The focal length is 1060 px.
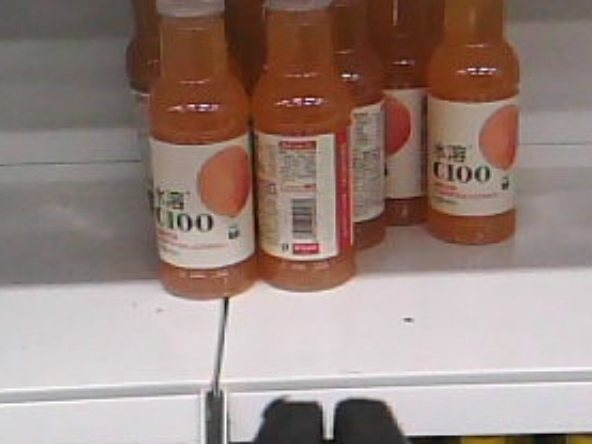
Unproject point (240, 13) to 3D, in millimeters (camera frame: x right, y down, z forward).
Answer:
(-35, -131, 665)

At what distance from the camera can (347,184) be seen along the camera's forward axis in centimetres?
66.5

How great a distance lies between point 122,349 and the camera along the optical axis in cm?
61.7

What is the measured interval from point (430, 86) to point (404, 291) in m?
0.148

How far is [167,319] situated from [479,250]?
224 millimetres

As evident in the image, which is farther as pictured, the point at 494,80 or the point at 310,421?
the point at 494,80

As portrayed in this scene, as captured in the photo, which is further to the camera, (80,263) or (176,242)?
(80,263)

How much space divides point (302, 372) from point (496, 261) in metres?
0.191

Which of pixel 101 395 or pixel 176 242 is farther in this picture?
pixel 176 242

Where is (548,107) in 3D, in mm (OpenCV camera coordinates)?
(210, -95, 875)

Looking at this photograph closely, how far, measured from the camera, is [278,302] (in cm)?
66.4

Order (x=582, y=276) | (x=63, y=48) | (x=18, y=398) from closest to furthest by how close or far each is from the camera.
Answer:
(x=18, y=398)
(x=582, y=276)
(x=63, y=48)

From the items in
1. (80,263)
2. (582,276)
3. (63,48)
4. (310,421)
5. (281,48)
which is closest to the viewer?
(310,421)

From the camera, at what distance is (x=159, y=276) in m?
0.706

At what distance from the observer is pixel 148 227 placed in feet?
2.573

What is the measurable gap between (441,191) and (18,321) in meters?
0.295

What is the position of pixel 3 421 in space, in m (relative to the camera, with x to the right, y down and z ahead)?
(-0.157, 0.107, 0.573)

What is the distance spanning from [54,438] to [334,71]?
10.54 inches

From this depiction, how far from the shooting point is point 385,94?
72.9 centimetres

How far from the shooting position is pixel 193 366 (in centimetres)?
59.6

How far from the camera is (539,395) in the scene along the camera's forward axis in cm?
56.9

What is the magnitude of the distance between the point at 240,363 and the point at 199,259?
0.092 m

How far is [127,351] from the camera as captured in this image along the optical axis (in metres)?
0.614
